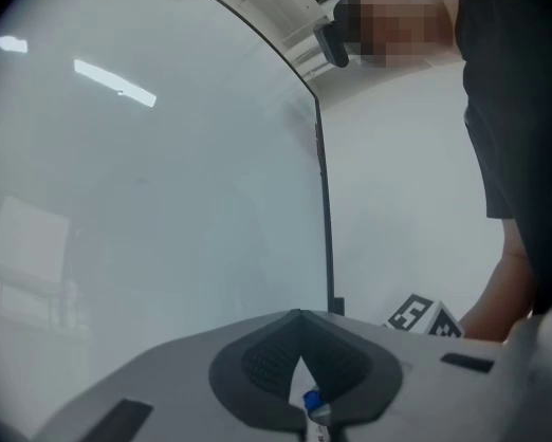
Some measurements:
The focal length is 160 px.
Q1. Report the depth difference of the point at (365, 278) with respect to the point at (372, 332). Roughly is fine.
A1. The difference in camera distance, the point at (365, 278) minus the point at (372, 332), is 593 millimeters.

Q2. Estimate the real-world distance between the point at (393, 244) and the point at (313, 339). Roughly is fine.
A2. Measured point to point, the point at (393, 244) and the point at (313, 339) are 744 millimeters apart.

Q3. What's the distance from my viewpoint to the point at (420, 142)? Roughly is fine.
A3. The distance from the camera to the point at (420, 142) is 649 millimeters.

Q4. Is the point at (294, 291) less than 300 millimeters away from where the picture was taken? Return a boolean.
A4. True

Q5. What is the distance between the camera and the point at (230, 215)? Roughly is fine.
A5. Seen from the camera, the point at (230, 215) lies at a depth of 161 millimeters.

